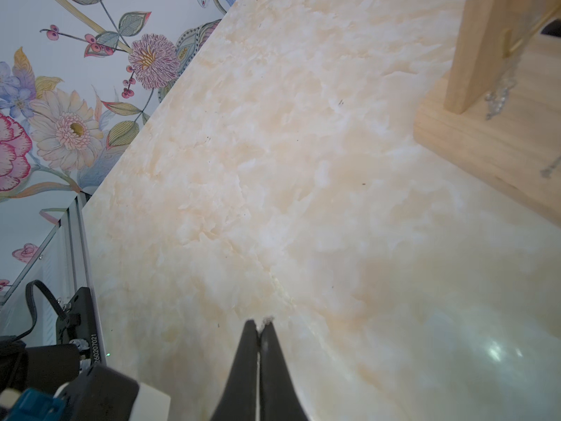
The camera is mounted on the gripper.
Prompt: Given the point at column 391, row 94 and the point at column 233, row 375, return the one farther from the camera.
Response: the point at column 391, row 94

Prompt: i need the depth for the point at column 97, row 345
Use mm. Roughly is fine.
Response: 274 millimetres

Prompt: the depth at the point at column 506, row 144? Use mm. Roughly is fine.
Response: 154 millimetres

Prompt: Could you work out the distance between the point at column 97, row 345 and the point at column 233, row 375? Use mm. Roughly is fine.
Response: 315 millimetres

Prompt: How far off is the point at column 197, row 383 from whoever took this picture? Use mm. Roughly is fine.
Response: 206 millimetres

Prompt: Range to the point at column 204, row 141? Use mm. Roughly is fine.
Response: 307 millimetres

